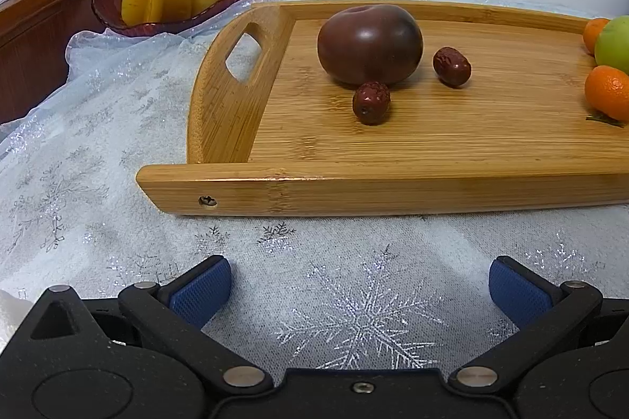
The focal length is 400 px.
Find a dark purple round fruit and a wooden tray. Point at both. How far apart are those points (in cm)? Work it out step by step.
Dark purple round fruit: at (365, 42), depth: about 22.2 cm
Wooden tray: at (277, 143), depth: about 20.2 cm
Difference across the image: about 7.5 cm
Depth difference = 22.2 - 20.2 = 2.0 cm
Straight-line distance = sqrt(difference across the image^2 + depth difference^2) = sqrt(7.5^2 + 2.0^2) = 7.8 cm
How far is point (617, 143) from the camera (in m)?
0.208
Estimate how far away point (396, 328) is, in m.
0.135
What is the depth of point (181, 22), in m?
0.365
